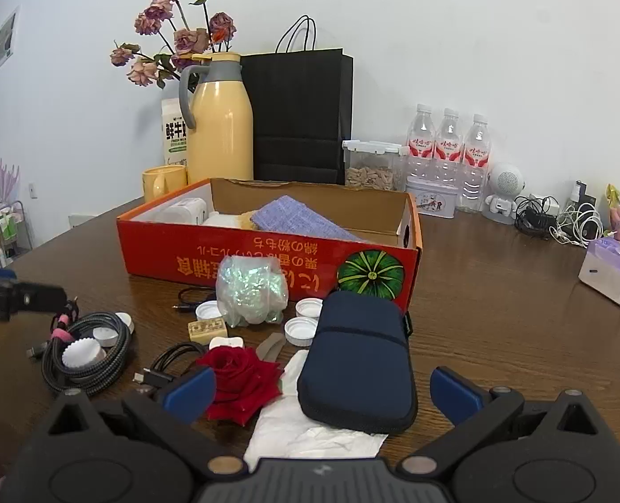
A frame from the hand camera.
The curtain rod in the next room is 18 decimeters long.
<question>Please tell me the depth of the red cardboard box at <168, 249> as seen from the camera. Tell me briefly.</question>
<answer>Somewhere near 326 mm.</answer>
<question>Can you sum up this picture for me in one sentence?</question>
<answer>A robot gripper faces a dark wooden table holding an open red cardboard box, a navy case, a red rose, coiled cables, white caps, a yellow jug, a black paper bag and water bottles.</answer>
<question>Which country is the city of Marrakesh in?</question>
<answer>Morocco</answer>
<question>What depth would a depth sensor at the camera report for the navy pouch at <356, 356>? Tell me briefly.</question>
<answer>Depth: 203 mm.</answer>
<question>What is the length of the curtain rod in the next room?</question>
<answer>The curtain rod is 18 decimeters long.</answer>
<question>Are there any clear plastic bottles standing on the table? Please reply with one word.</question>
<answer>Yes</answer>
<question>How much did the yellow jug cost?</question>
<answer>I can't tell the jug's price from the photo.</answer>
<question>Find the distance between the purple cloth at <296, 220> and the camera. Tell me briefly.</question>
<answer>About 385 mm.</answer>
